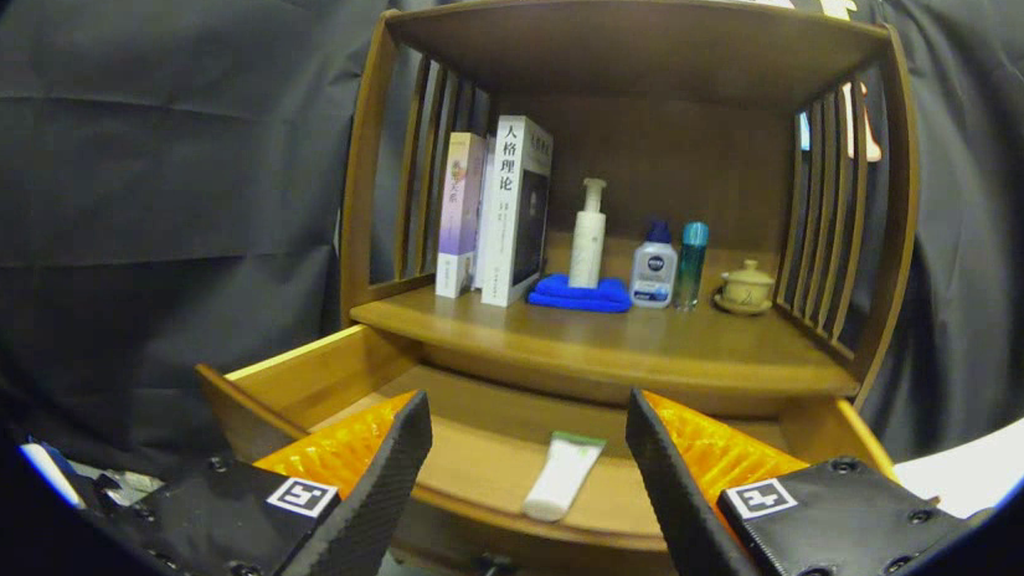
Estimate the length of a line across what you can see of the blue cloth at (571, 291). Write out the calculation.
Physical size ≈ 13.3 cm
Edge pixels: (532, 288), (630, 297)
Apparent size = √((630 − 532)² + (297 − 288)²) = 98 px
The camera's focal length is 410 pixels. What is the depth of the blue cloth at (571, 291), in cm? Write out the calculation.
Depth = focal length × physical size / apparent size = 410 × 13.3 / 98 = 55.6 cm
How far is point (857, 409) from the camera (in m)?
0.255
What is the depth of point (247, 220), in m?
0.794
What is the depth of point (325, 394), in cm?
36.2
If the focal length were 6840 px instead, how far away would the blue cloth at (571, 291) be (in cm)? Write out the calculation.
Depth = focal length × physical size / apparent size = 6840 × 13.3 / 98 = 928.3 cm
